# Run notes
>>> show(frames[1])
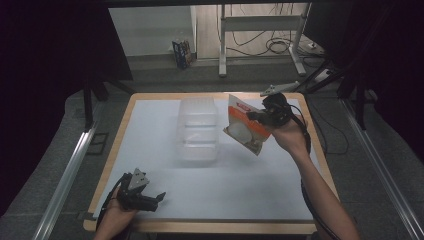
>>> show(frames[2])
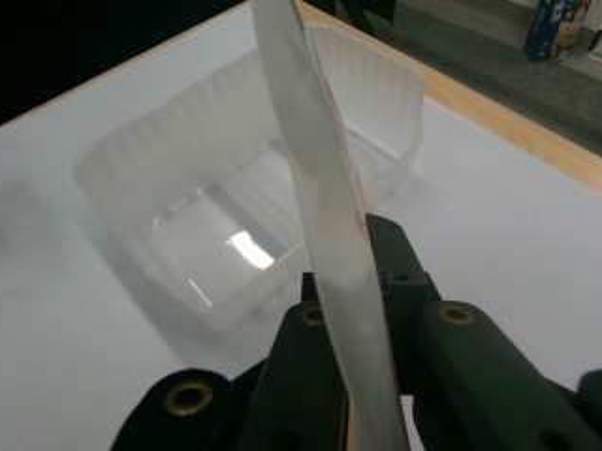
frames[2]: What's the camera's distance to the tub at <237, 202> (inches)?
14.3 inches

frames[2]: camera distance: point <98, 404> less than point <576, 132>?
yes

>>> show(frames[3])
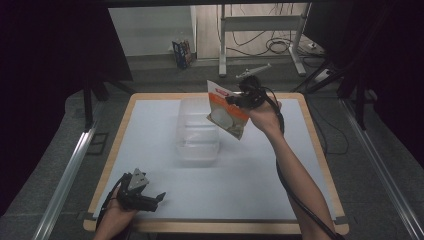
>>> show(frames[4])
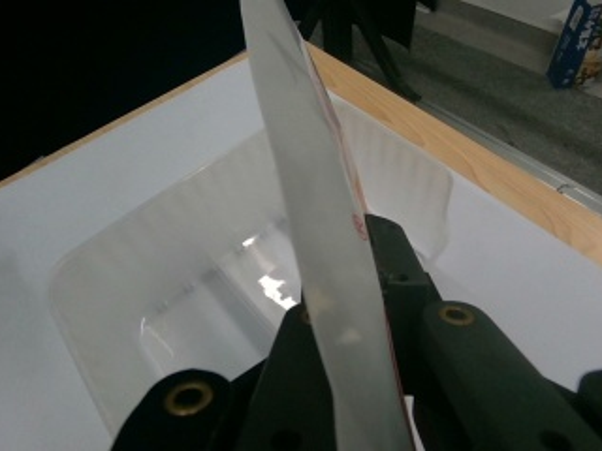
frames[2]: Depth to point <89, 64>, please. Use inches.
27.0 inches

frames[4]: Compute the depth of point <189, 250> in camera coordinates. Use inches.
12.4 inches

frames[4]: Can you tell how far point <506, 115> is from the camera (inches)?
50.3 inches

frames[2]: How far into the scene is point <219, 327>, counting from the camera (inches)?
11.9 inches

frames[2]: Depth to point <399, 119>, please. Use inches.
13.4 inches

